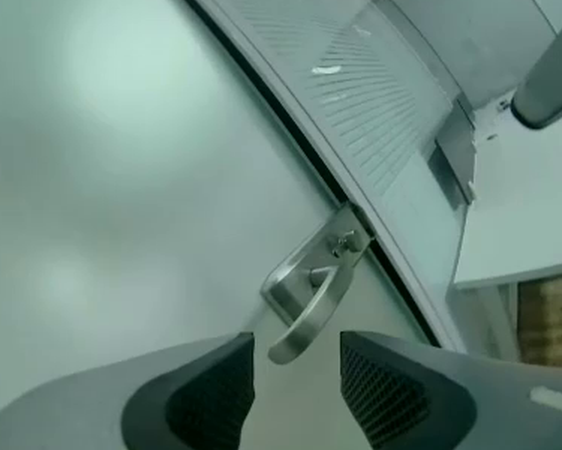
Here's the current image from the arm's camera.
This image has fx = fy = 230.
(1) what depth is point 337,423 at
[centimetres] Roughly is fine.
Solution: 23
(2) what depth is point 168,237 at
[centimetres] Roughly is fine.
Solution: 20
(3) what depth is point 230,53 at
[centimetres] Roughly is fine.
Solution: 31
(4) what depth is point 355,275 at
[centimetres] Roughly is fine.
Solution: 31
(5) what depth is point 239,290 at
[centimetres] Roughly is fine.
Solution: 22
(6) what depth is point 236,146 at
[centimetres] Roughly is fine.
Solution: 27
